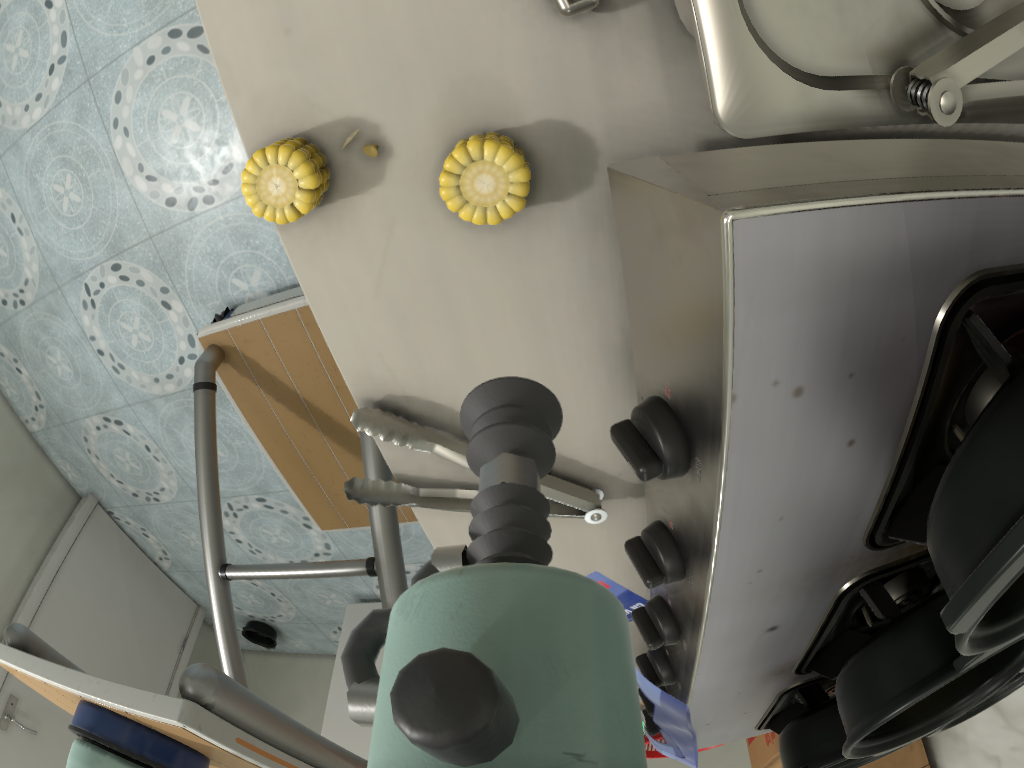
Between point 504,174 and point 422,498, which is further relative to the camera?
point 422,498

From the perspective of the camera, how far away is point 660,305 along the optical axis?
0.214 meters

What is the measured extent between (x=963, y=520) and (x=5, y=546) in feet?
7.955

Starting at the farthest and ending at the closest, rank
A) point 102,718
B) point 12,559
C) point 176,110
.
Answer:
point 12,559, point 176,110, point 102,718

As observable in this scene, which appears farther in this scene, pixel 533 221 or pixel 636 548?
pixel 636 548

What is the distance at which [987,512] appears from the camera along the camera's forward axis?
0.134m

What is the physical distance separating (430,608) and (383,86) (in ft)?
0.793

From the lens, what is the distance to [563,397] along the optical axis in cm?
33.5

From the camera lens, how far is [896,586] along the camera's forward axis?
0.312 meters

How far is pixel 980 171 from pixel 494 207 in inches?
9.13

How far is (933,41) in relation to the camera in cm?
11.7

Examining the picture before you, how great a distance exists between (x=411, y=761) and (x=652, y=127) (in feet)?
0.875

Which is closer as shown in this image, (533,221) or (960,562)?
(960,562)

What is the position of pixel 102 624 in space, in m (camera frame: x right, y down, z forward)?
(-1.703, 1.000, 1.502)

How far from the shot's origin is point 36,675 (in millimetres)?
343

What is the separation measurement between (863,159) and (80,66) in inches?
57.59

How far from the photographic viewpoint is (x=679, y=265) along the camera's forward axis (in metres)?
0.184

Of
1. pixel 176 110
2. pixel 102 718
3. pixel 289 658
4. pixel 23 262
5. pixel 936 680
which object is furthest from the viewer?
pixel 289 658

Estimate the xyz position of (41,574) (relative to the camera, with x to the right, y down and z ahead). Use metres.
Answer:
(-1.781, 0.721, 1.277)

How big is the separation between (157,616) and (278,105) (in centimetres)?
252.7

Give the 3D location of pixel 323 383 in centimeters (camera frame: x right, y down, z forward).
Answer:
(-42.9, -0.1, 112.1)

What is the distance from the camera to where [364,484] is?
37.9cm

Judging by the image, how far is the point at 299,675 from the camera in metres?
2.255
